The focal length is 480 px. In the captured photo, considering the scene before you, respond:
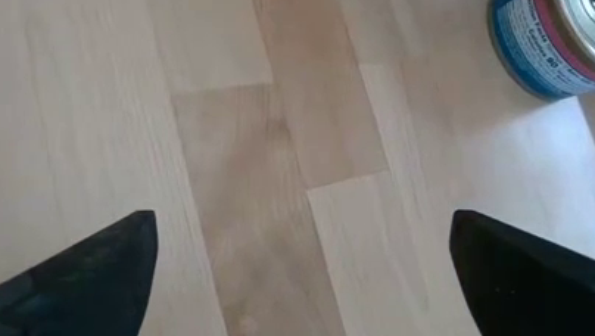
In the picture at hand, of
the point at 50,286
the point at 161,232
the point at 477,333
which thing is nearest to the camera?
the point at 50,286

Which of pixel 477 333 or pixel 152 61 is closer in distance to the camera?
pixel 152 61

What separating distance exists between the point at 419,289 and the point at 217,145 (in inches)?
4.35

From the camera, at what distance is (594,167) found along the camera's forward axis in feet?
1.009

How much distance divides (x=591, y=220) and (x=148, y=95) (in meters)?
0.260

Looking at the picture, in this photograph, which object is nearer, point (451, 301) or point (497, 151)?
point (451, 301)

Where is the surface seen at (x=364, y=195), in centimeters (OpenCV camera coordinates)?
(2.9, 1.2, 21.9)

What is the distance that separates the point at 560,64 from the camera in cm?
26.5

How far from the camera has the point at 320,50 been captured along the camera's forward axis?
8.97 inches

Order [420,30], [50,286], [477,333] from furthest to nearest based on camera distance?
[420,30] → [477,333] → [50,286]

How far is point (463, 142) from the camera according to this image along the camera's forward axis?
0.258 m

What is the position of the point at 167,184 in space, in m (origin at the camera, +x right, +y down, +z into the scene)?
(-0.049, 0.006, 0.177)

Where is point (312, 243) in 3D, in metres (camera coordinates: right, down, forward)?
(0.006, 0.031, 0.200)

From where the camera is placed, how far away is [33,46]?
6.51 inches

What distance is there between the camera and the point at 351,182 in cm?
21.7

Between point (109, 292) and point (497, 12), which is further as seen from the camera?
point (497, 12)

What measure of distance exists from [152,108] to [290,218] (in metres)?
0.070

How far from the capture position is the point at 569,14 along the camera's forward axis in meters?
0.257

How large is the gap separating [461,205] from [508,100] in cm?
8.0

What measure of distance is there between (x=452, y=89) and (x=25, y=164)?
0.210 m

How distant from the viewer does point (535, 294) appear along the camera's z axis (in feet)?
0.275

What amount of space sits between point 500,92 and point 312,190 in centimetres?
14.4

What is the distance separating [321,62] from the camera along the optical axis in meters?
0.227
